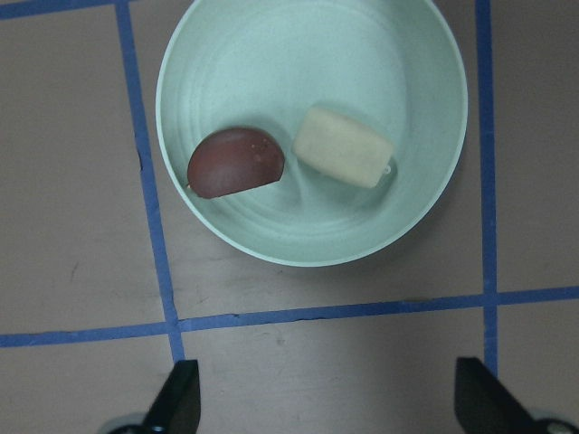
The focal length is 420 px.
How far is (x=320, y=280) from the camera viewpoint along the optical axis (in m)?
0.313

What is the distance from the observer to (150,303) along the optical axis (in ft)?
1.057

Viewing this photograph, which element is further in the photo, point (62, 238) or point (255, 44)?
point (62, 238)

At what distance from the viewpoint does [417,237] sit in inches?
11.98

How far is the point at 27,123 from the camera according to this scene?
0.301 metres

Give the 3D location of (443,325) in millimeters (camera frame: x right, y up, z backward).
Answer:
(113, -83, -316)

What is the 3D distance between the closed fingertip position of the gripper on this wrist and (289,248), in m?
0.139

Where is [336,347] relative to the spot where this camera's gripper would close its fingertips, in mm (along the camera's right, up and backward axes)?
(21, -43, -162)

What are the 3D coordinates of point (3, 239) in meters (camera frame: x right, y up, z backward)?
(-0.221, -0.017, -0.317)

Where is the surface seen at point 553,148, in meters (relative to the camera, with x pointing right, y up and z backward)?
(0.180, 0.047, -0.289)

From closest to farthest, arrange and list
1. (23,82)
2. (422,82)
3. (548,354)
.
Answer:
1. (422,82)
2. (23,82)
3. (548,354)

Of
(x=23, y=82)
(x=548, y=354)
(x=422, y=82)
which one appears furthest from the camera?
(x=548, y=354)

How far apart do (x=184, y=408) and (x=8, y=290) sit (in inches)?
10.83

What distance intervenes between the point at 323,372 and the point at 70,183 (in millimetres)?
239

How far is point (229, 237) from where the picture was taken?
0.933 feet

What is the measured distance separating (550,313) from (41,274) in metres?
0.387

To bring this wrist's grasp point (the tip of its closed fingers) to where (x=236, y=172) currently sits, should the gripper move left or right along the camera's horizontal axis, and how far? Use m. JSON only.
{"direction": "left", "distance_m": 0.047}

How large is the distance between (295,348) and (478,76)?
0.236 m

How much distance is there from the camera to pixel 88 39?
289mm

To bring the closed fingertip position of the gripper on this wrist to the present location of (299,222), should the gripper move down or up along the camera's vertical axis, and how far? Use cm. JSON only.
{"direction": "up", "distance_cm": 5.4}

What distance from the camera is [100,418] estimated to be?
13.46 inches

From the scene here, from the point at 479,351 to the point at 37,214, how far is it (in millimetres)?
349

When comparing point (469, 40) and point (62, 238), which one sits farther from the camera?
point (62, 238)

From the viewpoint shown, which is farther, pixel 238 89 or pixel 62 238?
pixel 62 238

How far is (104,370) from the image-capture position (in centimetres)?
33.4

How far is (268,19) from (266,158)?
96mm

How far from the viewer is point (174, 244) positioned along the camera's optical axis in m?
0.313
